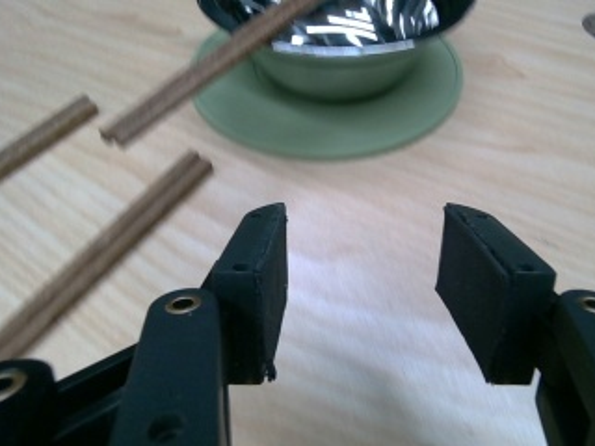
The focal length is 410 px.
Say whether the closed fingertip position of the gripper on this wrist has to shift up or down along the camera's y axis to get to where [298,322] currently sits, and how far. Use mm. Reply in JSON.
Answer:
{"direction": "down", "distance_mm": 30}

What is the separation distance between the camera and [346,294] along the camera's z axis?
154 mm

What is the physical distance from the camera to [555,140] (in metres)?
0.196

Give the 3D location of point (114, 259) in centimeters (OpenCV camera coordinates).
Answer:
(-7.3, 1.5, 16.8)

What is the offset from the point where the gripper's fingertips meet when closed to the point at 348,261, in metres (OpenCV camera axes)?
(0.002, 0.009, 0.051)

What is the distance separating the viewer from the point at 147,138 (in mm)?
214

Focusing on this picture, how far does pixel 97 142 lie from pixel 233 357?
0.177m

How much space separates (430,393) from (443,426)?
10 millimetres

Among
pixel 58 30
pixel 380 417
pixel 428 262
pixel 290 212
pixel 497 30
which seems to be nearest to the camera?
pixel 380 417

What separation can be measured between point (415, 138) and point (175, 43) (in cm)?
17.2

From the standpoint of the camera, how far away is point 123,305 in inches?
6.21

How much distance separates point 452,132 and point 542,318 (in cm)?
15.3

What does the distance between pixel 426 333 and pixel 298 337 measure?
0.046m

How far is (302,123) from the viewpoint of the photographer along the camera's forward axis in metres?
0.207

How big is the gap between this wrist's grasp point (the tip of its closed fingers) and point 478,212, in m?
0.033

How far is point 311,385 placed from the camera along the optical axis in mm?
135

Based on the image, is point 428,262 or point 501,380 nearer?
point 501,380

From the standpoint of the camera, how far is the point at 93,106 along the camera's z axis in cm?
22.6

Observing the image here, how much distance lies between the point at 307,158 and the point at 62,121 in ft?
0.423

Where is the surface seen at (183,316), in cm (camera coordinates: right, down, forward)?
(-1.8, 1.5, 6.8)

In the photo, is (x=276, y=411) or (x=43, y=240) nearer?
(x=276, y=411)

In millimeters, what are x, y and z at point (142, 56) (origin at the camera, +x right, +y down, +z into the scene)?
(-97, -105, 263)

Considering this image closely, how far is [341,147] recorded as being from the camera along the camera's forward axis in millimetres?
196

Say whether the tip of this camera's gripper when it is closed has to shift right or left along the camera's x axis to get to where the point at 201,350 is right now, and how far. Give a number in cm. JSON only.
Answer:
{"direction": "left", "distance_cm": 3.2}

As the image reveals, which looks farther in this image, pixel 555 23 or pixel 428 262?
pixel 555 23

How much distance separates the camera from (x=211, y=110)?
0.721 feet

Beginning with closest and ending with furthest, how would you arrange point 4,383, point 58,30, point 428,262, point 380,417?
point 4,383 → point 380,417 → point 428,262 → point 58,30
